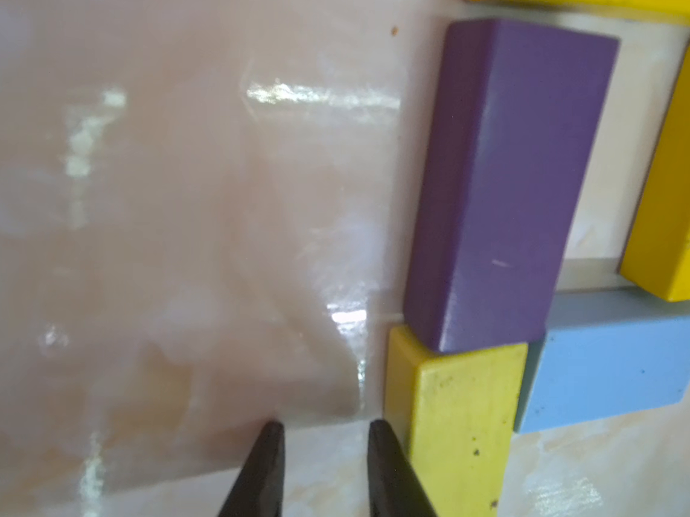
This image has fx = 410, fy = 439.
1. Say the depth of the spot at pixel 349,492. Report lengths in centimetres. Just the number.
11.7
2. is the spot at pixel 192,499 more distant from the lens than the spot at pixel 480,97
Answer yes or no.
Yes.
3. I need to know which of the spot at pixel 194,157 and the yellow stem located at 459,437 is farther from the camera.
yellow stem located at 459,437
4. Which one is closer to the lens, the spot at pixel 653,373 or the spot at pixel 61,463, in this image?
spot at pixel 61,463
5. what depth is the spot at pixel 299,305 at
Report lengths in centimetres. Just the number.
8.8
